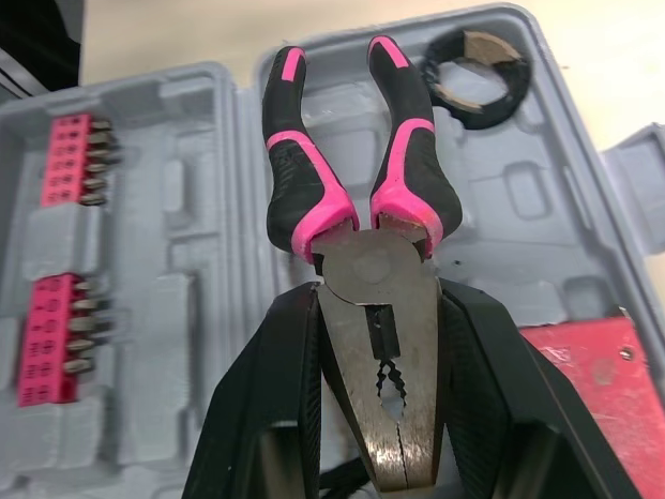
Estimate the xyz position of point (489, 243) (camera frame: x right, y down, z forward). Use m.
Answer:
(0.056, -0.002, 0.150)

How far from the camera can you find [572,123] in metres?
0.15

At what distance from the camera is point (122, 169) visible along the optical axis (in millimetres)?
188

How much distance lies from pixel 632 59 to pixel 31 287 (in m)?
0.27

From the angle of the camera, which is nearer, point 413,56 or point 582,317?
point 582,317

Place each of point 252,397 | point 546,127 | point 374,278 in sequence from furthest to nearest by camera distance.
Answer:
1. point 546,127
2. point 374,278
3. point 252,397

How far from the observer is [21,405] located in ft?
0.47

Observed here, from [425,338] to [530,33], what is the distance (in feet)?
0.51

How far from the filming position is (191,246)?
0.542 ft

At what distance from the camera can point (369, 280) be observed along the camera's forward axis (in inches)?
3.43

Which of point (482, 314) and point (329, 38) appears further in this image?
point (329, 38)

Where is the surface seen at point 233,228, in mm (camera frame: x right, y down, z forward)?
(-37, -8, 158)

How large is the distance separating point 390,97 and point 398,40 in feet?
0.21

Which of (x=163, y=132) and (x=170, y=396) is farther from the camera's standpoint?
(x=163, y=132)

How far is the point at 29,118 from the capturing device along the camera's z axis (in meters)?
0.19

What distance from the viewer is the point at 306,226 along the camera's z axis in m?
0.10

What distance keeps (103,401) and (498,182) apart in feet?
0.53

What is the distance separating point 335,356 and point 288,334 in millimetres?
11

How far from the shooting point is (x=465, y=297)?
0.08 m

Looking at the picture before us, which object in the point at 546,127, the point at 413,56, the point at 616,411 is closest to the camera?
the point at 616,411

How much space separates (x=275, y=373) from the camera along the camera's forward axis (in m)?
0.07

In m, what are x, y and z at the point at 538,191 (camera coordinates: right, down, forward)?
(0.077, -0.022, 0.156)

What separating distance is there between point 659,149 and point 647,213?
22 mm
